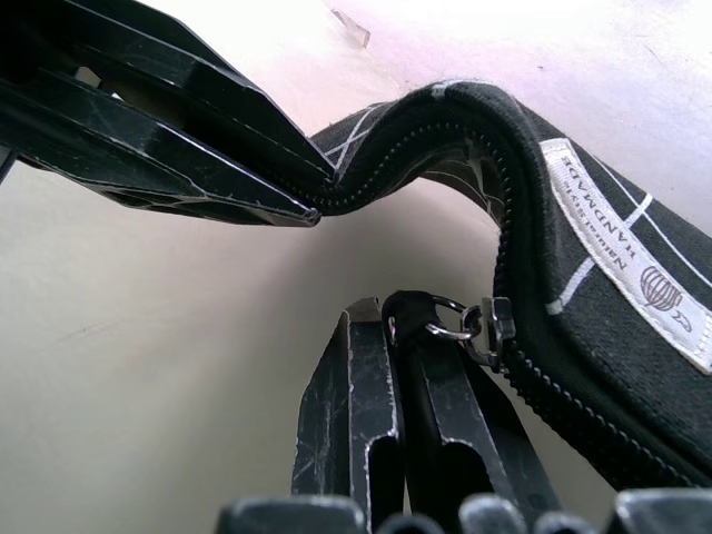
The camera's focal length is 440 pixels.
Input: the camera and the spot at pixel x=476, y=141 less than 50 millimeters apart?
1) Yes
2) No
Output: 2
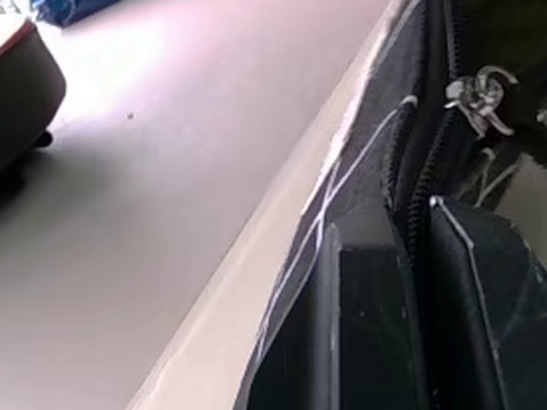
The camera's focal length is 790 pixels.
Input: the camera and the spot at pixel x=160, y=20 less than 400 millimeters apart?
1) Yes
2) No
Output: 2
